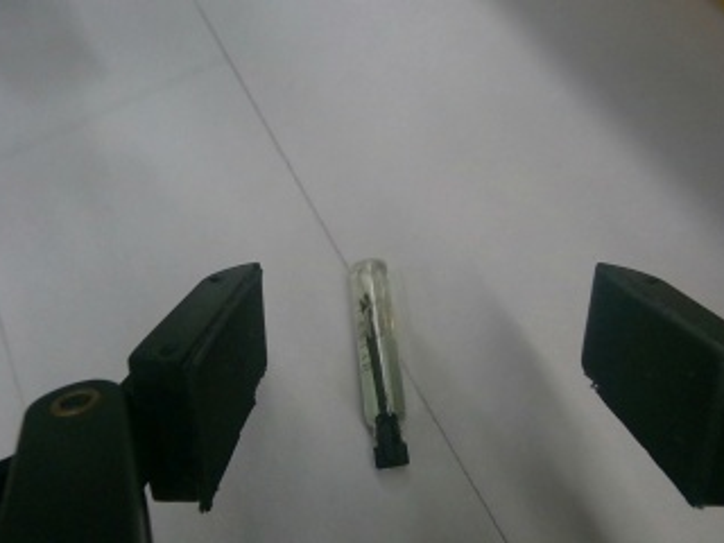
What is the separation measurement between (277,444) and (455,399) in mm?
47

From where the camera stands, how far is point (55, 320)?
0.14 meters

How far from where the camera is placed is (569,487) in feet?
0.39

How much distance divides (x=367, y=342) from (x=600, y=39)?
132 mm

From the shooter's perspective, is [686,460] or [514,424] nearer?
[686,460]

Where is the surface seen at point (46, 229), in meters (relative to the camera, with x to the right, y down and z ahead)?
(-0.095, -0.013, 0.151)

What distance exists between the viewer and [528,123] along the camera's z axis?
0.15 metres

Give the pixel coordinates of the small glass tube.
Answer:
(374, 340)

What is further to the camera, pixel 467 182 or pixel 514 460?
pixel 467 182

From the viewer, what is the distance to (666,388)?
0.07 meters

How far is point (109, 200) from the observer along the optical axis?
0.502 ft

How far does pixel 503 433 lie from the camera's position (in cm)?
12.3

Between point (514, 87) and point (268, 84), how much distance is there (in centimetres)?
8.2

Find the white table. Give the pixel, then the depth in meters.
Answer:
(73, 145), 0.161 meters

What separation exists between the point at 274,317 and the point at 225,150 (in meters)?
0.06

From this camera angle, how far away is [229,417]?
0.08m

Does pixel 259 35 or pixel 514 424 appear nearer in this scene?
pixel 514 424

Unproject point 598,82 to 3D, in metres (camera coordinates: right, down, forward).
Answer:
(0.078, -0.062, 0.158)

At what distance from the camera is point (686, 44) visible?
0.16 meters
